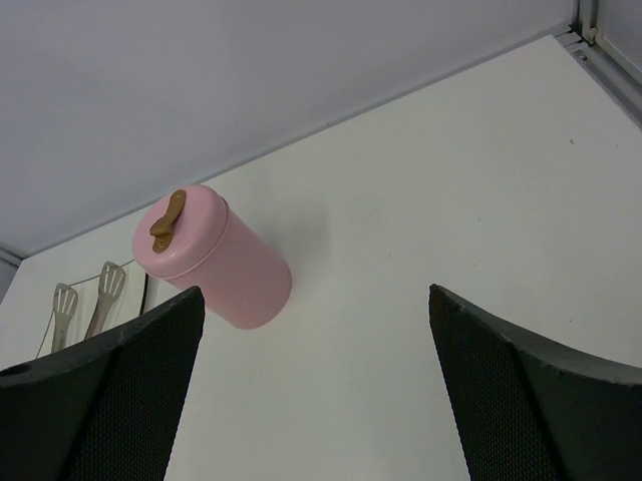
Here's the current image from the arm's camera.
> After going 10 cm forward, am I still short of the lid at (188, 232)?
yes
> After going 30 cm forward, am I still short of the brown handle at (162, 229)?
no
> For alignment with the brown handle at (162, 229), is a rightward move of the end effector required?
no
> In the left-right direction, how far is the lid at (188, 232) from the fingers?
5 in to the left
